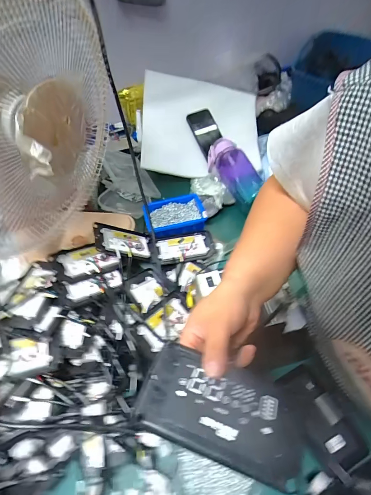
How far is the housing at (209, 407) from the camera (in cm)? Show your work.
Edges: (145, 377), (302, 448)
Physical size ≈ 16.4 cm
Size in pixels = √((302 − 145)² + (448 − 377)²) = 172 px
Focal length ≈ 310 px
Depth = focal length × physical size ÷ size in pixels = 310 × 16.4 ÷ 172 = 29.6 cm
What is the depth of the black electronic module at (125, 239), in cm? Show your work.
Edges: (95, 236), (149, 248)
Physical size ≈ 13.1 cm
Size in pixels = √((149 − 95)² + (248 − 236)²) = 55 px
Depth = focal length × physical size ÷ size in pixels = 310 × 13.1 ÷ 55 = 73.8 cm
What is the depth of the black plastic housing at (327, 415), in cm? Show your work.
Edges: (289, 371), (353, 467)
Physical size ≈ 19.5 cm
Size in pixels = √((353 − 289)² + (467 − 371)²) = 115 px
Depth = focal length × physical size ÷ size in pixels = 310 × 19.5 ÷ 115 = 52.6 cm
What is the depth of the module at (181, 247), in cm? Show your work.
Edges: (158, 254), (214, 243)
Physical size ≈ 13.8 cm
Size in pixels = √((214 − 158)² + (254 − 243)²) = 57 px
Depth = focal length × physical size ÷ size in pixels = 310 × 13.8 ÷ 57 = 75.1 cm
